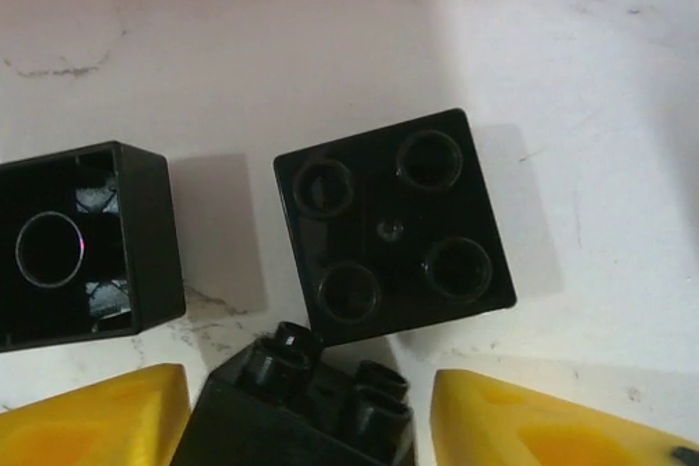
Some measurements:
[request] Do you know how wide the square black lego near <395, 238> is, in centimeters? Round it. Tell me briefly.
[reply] roughly 3 cm
